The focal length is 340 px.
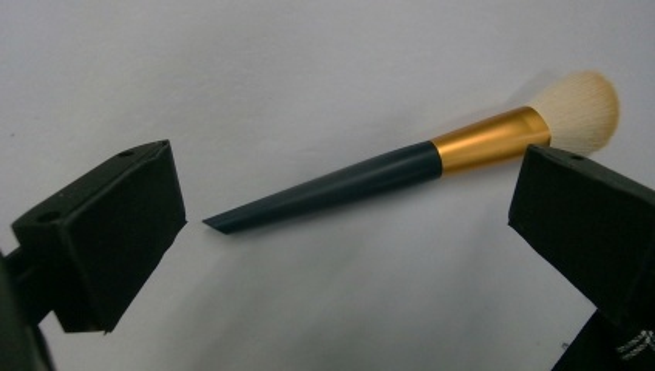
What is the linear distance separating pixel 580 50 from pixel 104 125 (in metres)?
0.227

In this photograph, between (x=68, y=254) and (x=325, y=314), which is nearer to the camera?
(x=68, y=254)

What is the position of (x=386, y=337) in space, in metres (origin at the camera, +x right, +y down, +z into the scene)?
(0.024, 0.062, 0.137)

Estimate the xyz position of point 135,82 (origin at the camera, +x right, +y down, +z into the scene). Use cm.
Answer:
(-9.1, -4.9, 15.7)

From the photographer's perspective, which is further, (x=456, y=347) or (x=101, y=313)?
(x=456, y=347)

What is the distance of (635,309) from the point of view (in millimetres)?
62

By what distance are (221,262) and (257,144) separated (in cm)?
5.4

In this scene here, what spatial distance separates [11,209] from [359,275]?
155mm

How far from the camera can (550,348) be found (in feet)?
0.446

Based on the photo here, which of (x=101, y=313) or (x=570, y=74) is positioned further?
(x=570, y=74)

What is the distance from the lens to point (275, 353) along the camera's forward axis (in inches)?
5.38

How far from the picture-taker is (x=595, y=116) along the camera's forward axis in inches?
5.38

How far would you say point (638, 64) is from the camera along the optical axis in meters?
0.158

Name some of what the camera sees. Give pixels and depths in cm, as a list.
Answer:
- makeup brush (371, 181): 13.5 cm
- white worktop (309, 70): 15.8 cm

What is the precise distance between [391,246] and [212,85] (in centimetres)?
11.0

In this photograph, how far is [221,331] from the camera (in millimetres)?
138

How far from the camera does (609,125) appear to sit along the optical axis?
137 millimetres

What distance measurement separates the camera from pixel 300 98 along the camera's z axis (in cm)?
15.5
